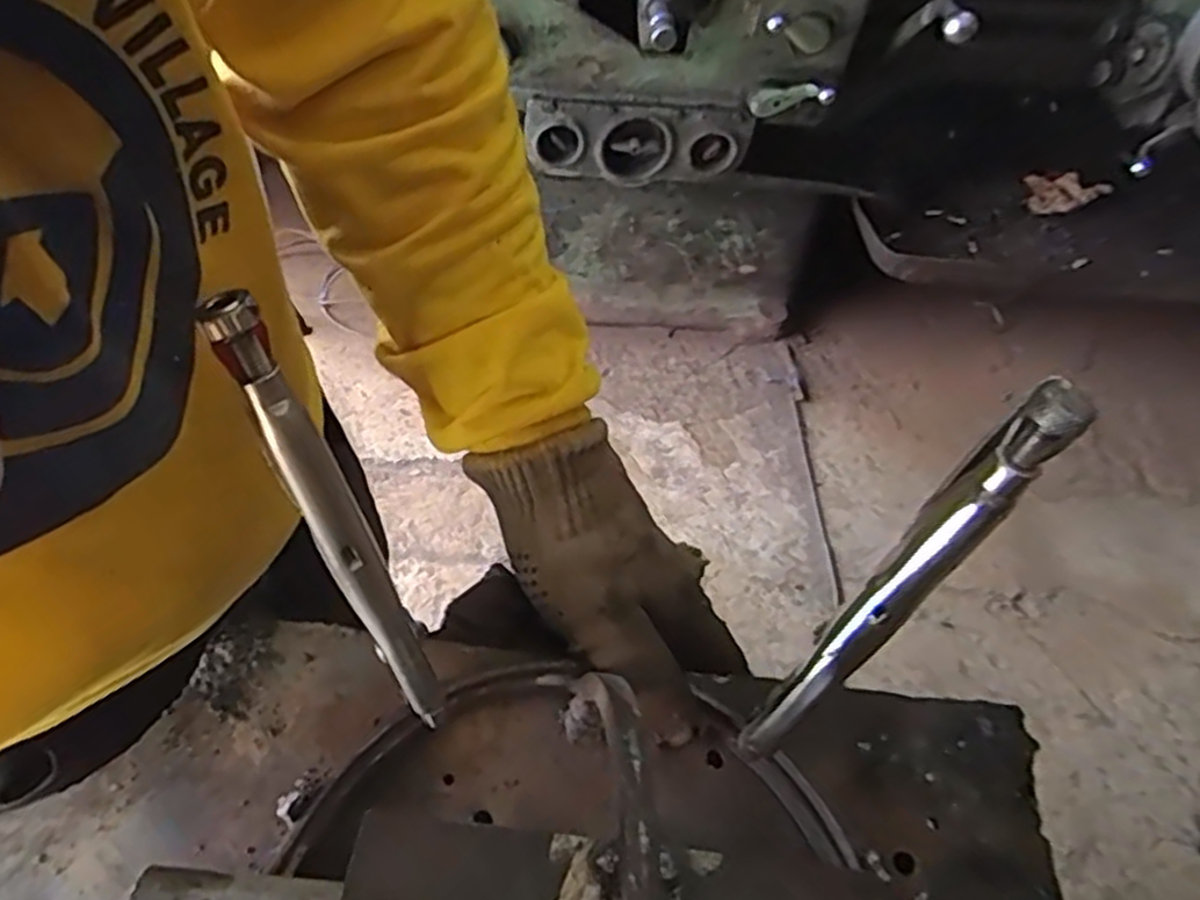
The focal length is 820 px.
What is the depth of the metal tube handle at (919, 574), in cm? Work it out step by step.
Opposite edges: (1081, 389), (742, 752)
Actual span ≈ 15.1 cm
Apparent span = √((1081 − 742)² + (752 − 389)²) = 497 px
Distance = focal length × actual span / apparent span = 820 × 15.1 / 497 = 24.9 cm
